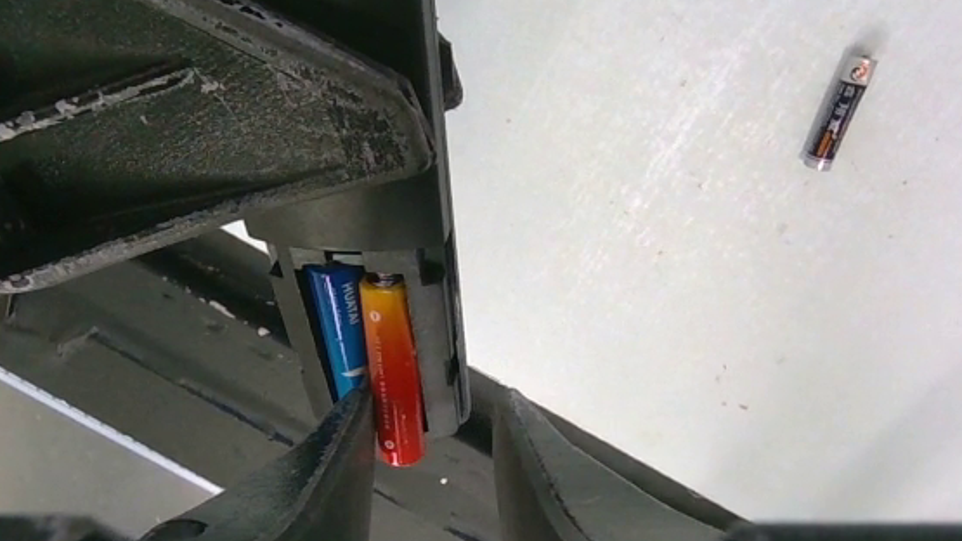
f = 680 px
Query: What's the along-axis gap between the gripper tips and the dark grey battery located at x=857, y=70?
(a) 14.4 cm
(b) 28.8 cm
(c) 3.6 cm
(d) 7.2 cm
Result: (a) 14.4 cm
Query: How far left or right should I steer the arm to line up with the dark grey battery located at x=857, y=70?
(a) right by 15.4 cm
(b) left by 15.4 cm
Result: (a) right by 15.4 cm
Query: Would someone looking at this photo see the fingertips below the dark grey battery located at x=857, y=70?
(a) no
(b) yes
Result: (b) yes
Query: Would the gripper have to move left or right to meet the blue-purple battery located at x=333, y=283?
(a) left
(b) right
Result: (a) left
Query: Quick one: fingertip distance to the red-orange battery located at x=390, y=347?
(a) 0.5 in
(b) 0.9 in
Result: (b) 0.9 in
